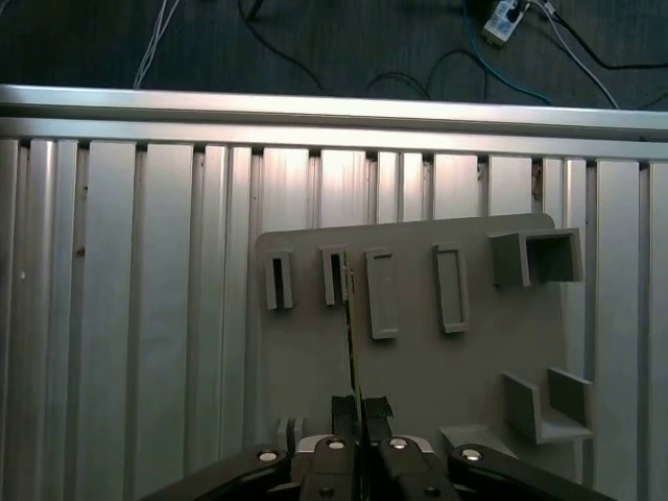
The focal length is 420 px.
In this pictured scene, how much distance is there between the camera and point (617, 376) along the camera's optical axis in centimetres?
29.0

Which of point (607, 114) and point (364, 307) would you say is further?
point (607, 114)

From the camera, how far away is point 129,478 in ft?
0.90

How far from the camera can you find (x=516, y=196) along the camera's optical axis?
0.29m

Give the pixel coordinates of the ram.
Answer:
[351,329]

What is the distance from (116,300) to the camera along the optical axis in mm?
279

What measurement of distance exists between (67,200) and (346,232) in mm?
193

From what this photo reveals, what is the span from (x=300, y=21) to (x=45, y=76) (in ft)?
2.33

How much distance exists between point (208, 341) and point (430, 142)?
207 mm

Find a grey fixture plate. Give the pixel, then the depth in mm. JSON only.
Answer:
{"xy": [418, 366], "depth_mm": 278}

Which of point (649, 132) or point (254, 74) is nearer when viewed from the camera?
point (649, 132)

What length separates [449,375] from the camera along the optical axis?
27.9cm

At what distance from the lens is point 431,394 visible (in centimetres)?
27.8

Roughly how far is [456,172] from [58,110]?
27.9 cm

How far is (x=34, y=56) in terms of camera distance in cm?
111.6

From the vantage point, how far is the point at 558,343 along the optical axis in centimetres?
28.3

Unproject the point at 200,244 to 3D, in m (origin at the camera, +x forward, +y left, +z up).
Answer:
(0.286, 0.091, 0.008)

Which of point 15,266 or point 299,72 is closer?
point 15,266

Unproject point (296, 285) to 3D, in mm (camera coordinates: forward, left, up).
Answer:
(274, 23, -19)
